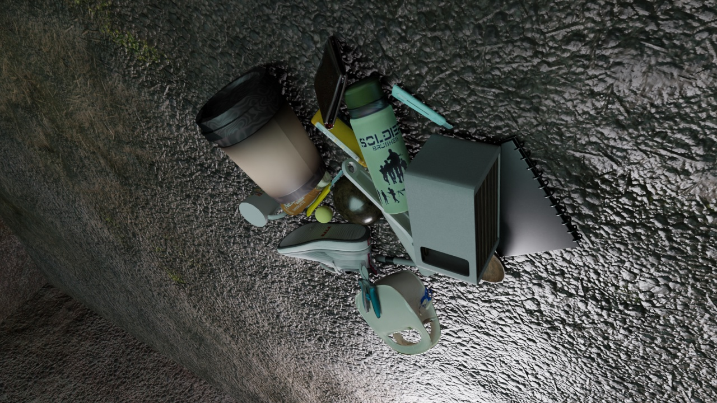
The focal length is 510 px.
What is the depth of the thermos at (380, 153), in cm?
88.4
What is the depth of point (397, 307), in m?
1.169
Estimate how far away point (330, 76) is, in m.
0.851
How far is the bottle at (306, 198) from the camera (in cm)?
112.6
